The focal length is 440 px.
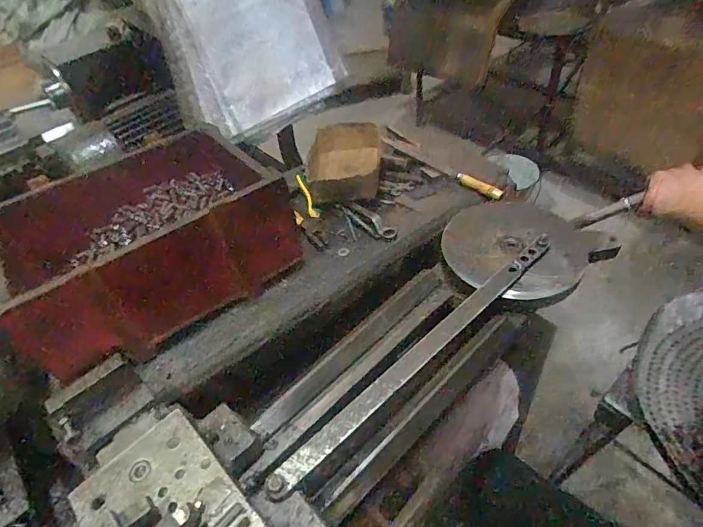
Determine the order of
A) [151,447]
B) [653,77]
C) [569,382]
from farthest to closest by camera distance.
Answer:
[569,382], [653,77], [151,447]

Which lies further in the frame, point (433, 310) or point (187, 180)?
point (187, 180)

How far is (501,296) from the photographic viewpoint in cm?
55.7

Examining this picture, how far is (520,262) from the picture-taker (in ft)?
1.914

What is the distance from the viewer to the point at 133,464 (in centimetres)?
41.1

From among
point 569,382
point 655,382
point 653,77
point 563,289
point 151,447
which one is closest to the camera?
point 151,447

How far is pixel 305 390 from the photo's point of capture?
20.83 inches

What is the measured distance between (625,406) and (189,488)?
59.0cm

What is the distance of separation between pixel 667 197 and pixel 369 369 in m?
0.506

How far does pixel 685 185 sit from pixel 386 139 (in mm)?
492

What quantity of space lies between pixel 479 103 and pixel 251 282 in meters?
0.598

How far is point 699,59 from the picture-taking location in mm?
698

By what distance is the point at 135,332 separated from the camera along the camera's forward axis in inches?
23.66

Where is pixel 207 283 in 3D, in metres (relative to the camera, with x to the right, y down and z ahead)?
(-0.207, 0.029, 0.640)

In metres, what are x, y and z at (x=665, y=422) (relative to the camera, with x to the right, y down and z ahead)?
(0.417, 0.211, 0.591)

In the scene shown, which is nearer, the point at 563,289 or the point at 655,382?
the point at 563,289

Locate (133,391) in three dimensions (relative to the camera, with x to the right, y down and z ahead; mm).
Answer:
(-243, 143, 496)

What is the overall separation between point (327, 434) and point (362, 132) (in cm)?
59.6

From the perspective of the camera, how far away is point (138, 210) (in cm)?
69.6

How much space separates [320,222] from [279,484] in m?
0.428

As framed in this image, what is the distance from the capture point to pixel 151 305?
61.3 centimetres

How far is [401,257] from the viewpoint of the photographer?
0.692m

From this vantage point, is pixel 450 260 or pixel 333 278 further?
pixel 333 278
